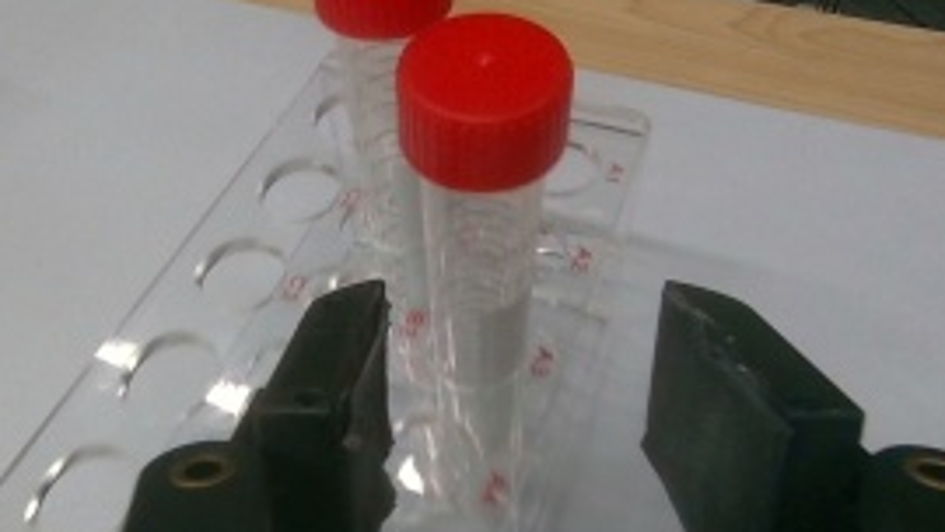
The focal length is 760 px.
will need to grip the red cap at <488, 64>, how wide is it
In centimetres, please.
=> 1.9 centimeters
